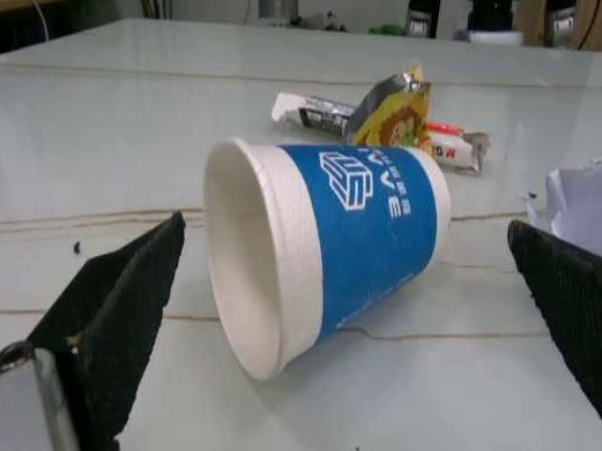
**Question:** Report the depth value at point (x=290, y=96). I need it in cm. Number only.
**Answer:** 37.0

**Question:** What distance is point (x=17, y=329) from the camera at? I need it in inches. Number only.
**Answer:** 7.4

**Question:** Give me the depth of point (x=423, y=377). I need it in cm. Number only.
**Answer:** 16.5

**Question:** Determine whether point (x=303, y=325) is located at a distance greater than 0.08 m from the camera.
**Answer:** Yep

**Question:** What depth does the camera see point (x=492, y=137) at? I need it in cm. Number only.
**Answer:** 35.4

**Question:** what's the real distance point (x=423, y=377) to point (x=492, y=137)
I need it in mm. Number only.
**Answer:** 256

